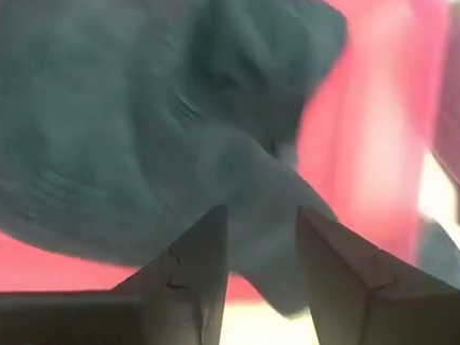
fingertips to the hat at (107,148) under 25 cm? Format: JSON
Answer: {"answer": true}
